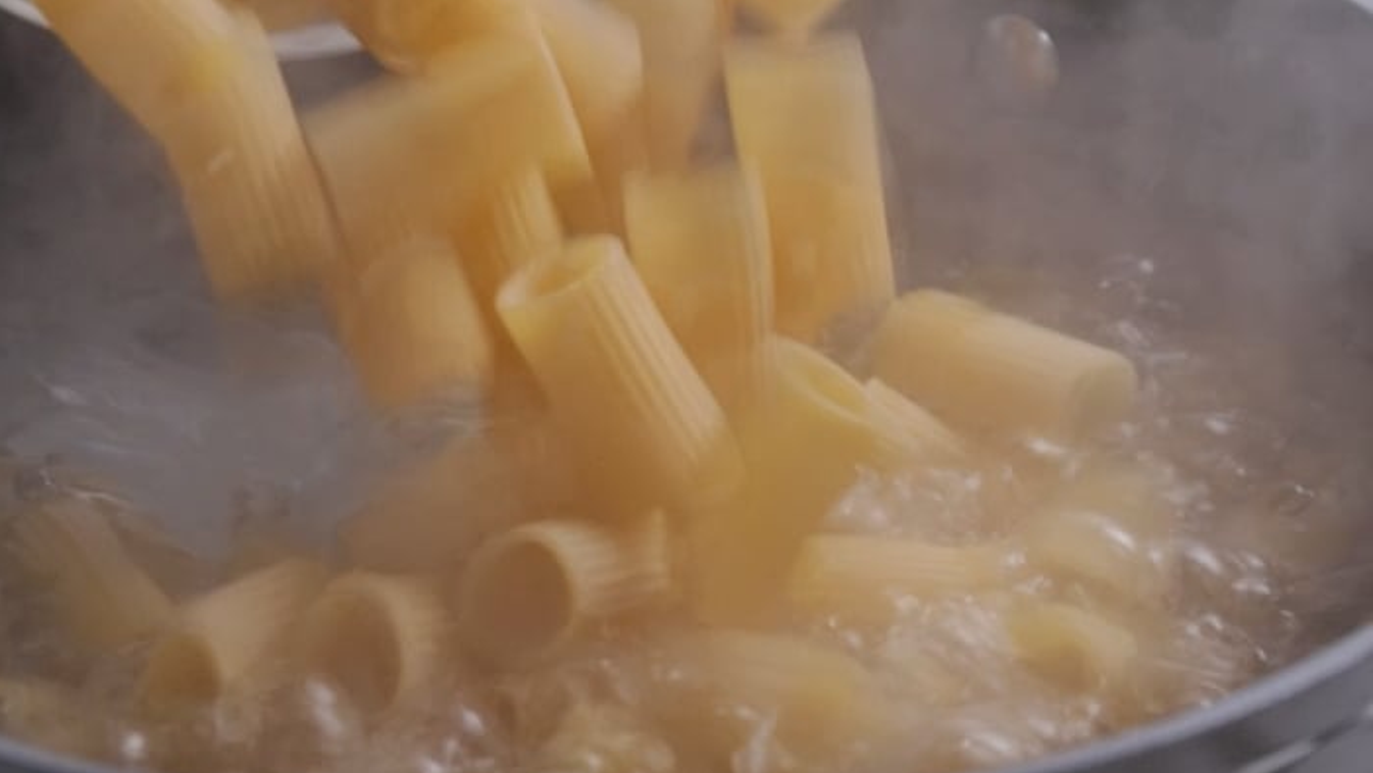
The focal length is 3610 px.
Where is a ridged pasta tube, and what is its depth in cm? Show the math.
Position in the image: (614, 379)
Endpoints: (546, 256), (683, 501)
Size in pixels = sqrt((683 - 546)^2 + (501 - 256)^2) = 281 px
Physical size ≈ 4.0 cm
Distance from the camera = focal length * physical size / size in pixels = 3610 * 4.0 / 281 = 51.4 cm
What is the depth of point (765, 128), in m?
0.562
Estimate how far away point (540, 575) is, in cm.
50.9
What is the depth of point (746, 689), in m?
0.489
